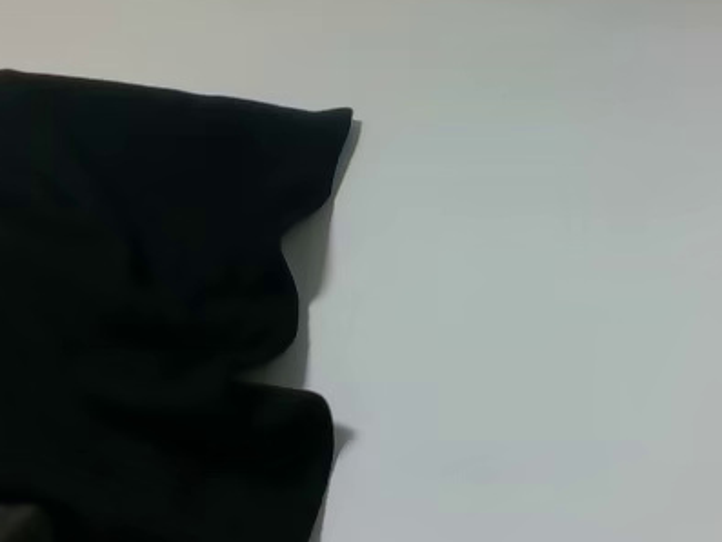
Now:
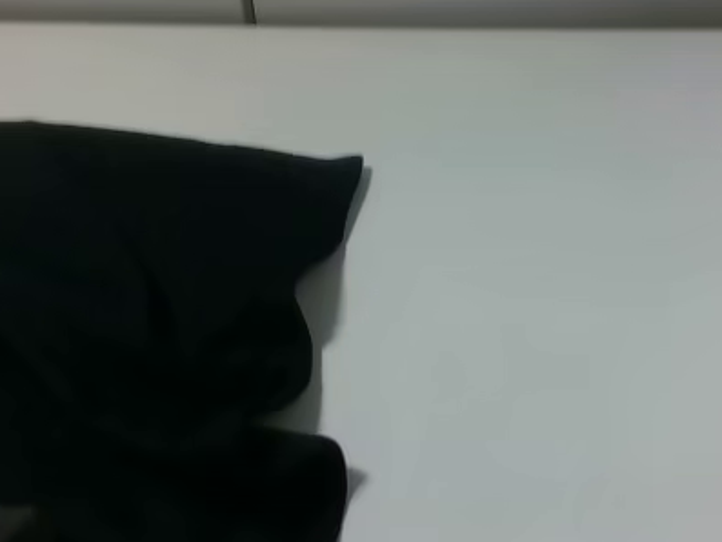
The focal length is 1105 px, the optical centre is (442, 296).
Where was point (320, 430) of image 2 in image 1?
[307, 385]
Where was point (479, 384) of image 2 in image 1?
[470, 341]
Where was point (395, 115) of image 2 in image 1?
[386, 69]
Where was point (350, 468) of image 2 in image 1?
[337, 424]
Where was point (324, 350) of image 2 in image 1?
[311, 305]
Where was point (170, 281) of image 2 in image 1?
[152, 233]
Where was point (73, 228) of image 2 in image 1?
[52, 178]
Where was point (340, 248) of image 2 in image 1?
[328, 202]
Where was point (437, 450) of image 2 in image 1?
[427, 407]
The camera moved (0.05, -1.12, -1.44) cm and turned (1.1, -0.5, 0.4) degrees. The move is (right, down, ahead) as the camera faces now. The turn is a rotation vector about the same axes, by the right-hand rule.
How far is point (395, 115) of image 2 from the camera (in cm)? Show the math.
In image 1: (386, 69)
Lens distortion: small
With the camera's turn undone = (386, 69) rotated by (-1.1, 0.5, -0.4) degrees = (394, 91)
Disparity in y = 91 - 115 = -24 px
Pixels from centre = 91 - 296 = -205 px
Depth = (focal length * move down - pixels from centre * move ahead) / disparity = (1105 * (-1.12) - (-205) * (-1.44)) / (-24) = (-1237.6 - 295.2) / (-24) = -1532.8 / (-24) = 63.9 cm
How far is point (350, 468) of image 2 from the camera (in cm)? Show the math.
In image 1: (337, 424)
Lens distortion: small
With the camera's turn undone = (337, 424) rotated by (-1.1, 0.5, -0.4) degrees = (347, 446)
Disparity in y = 446 - 468 = -22 px
Pixels from centre = 446 - 296 = 150 px
Depth = (focal length * move down - pixels from centre * move ahead) / disparity = (1105 * (-1.12) - 150 * (-1.44)) / (-22) = (-1237.6 - (-216)) / (-22) = -1021.6 / (-22) = 46.4 cm
